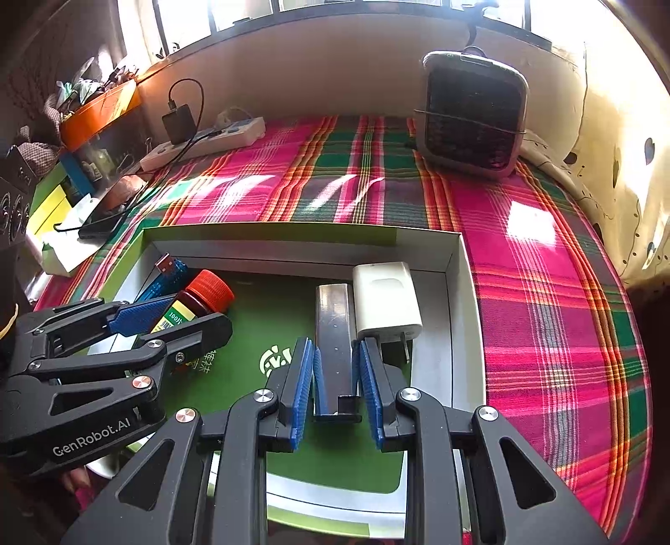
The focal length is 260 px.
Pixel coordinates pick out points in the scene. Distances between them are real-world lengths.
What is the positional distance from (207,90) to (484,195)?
20.63 inches

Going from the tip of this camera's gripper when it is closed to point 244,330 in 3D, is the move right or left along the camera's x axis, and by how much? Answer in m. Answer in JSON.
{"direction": "left", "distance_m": 0.055}

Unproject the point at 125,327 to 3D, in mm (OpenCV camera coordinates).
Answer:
(-127, 28, 119)

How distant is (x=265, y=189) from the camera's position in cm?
24.3

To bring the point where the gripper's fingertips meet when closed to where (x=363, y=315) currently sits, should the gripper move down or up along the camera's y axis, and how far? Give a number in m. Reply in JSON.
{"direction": "up", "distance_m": 0.020}

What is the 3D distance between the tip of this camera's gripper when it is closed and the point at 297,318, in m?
0.034

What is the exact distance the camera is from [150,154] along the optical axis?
0.368m

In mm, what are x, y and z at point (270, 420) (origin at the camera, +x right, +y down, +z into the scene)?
(-20, 43, 71)

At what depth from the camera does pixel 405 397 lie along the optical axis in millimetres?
77

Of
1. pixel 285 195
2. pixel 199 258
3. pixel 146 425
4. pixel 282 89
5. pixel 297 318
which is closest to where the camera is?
pixel 146 425

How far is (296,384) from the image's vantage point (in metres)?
0.085

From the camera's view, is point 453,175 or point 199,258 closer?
point 199,258

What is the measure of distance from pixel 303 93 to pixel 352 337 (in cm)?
43.2

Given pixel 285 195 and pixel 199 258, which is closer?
pixel 199 258

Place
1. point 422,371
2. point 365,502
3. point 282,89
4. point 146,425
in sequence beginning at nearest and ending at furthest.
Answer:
1. point 146,425
2. point 365,502
3. point 422,371
4. point 282,89

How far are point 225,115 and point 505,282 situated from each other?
45.7cm

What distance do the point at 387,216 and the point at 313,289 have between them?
0.297 feet

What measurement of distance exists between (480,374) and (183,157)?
0.476m

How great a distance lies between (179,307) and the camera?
12.6 centimetres

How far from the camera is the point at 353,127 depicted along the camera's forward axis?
0.339 metres

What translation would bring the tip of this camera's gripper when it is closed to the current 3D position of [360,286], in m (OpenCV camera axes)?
(0.013, -0.034, 0.004)

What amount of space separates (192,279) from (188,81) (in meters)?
0.492

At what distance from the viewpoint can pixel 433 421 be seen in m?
0.065

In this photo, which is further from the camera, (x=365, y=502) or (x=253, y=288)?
(x=253, y=288)

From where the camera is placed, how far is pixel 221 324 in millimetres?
124

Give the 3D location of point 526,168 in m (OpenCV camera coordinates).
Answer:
(0.263, -0.153, 0.253)

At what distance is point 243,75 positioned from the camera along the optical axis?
34.1cm
